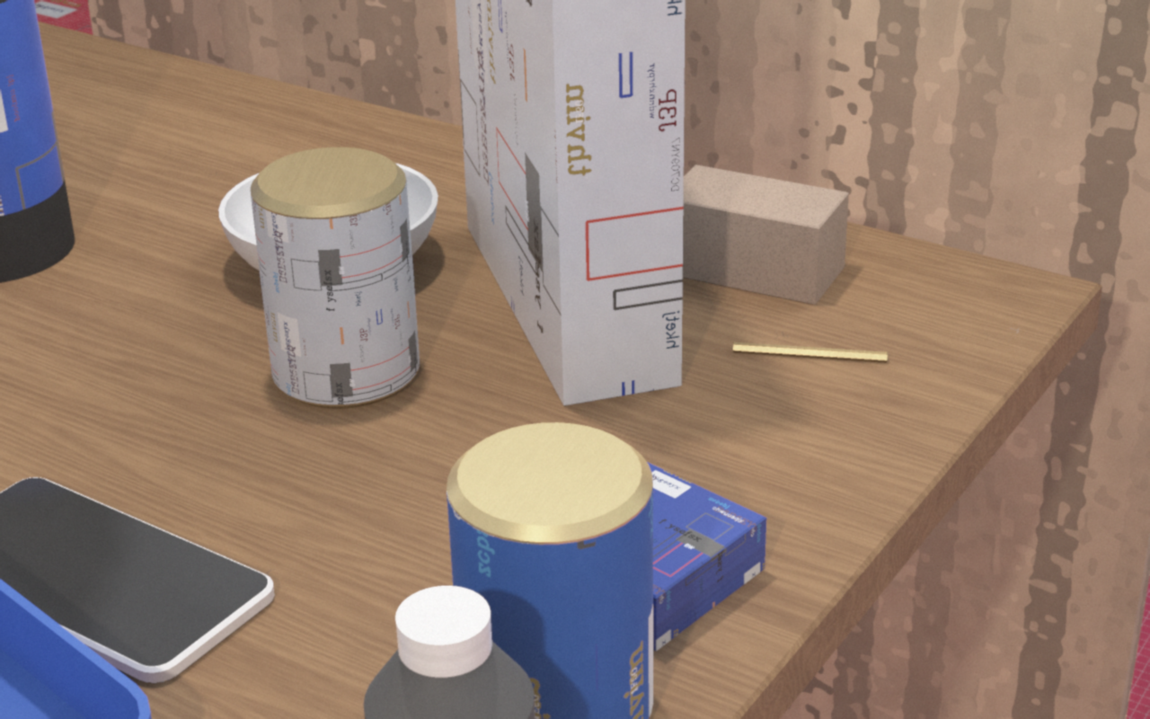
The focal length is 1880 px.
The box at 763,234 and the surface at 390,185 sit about 22 cm from each other.
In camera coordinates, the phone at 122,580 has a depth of 79 cm.
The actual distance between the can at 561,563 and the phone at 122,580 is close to 24 cm.
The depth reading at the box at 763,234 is 99 cm.
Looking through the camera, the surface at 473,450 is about 69 cm away.
